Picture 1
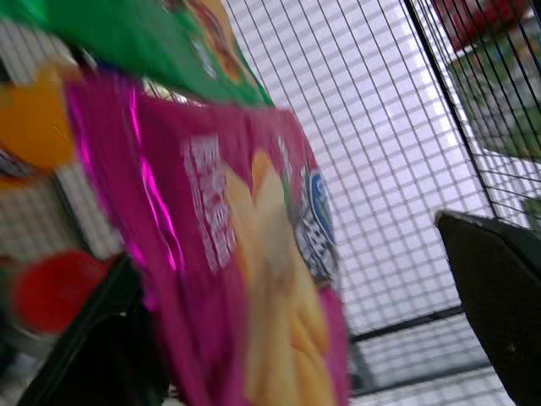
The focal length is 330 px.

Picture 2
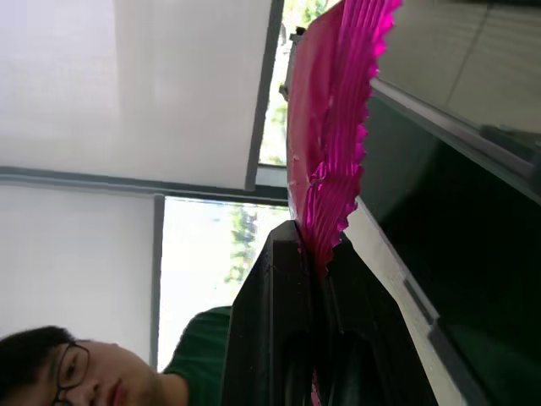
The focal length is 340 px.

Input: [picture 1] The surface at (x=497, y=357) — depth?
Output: The depth is 0.074 m.
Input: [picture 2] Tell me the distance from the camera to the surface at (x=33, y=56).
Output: 0.771 m, roughly.
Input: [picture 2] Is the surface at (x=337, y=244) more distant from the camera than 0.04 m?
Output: yes
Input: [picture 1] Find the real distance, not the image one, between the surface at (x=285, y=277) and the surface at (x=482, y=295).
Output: Close to 0.051 m.
